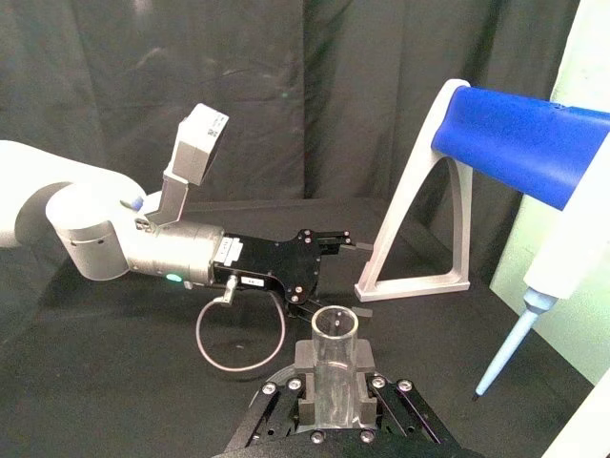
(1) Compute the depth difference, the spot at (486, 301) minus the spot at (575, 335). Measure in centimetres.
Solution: -22.7cm.
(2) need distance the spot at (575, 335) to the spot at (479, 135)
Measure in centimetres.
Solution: 61.4cm.
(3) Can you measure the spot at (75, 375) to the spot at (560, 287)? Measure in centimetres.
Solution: 42.3cm.
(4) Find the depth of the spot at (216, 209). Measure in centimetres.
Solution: 74.9cm.
